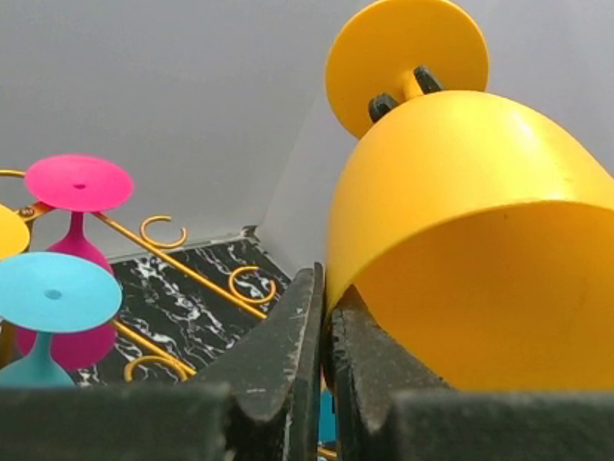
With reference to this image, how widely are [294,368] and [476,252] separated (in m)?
0.107

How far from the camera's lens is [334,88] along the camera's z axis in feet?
0.872

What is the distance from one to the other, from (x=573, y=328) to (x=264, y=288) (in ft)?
2.944

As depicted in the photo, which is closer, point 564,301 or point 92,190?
point 564,301

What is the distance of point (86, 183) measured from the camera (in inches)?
17.46

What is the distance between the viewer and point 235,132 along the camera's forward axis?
100.5 centimetres

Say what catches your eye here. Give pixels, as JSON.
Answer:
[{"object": "bowl", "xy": [493, 237]}]

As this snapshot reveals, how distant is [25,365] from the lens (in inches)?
14.14

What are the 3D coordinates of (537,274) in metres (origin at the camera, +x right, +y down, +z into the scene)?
(0.068, 0.013, 0.168)

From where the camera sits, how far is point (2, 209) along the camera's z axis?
0.388 m

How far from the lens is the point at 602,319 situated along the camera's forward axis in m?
0.151

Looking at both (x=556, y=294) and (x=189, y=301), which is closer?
(x=556, y=294)

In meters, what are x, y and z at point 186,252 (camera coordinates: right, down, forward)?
(-0.212, 0.039, 1.038)

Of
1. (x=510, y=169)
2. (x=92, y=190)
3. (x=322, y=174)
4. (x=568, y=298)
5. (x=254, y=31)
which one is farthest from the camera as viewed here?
(x=322, y=174)

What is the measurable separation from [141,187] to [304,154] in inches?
12.90

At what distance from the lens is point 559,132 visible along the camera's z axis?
139 millimetres

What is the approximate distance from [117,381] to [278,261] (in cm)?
44.9

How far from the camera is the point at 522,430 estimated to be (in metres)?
0.032
